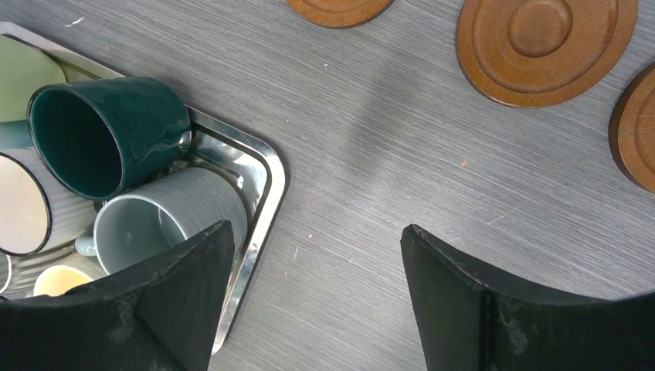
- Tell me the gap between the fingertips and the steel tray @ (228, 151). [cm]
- 19.3cm
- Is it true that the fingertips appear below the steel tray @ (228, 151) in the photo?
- yes
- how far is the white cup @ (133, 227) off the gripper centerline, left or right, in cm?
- left 16.4cm
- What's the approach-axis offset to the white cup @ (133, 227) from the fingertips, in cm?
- 8.1cm
